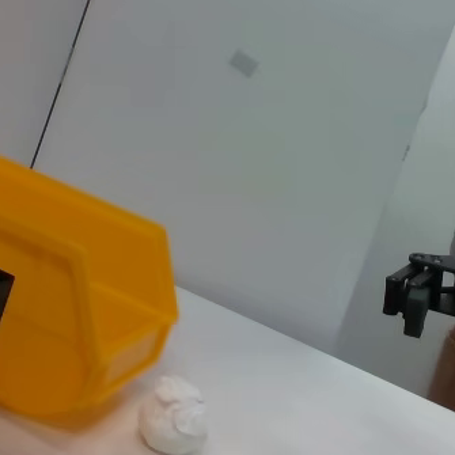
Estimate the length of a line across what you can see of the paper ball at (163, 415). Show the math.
Actual span ≈ 4.3 cm
Opposite edges: (140, 415), (205, 415)
Span in pixels = 205 - 140 = 65 px
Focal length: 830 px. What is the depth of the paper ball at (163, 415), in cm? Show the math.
Distance = focal length × actual span / span in pixels = 830 × 4.3 / 65 = 54.9 cm
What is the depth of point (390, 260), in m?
2.48
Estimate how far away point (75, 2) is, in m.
0.92
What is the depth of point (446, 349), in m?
2.48
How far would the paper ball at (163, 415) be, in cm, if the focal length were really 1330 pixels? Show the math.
Distance = focal length × actual span / span in pixels = 1330 × 4.3 / 65 = 88.0 cm
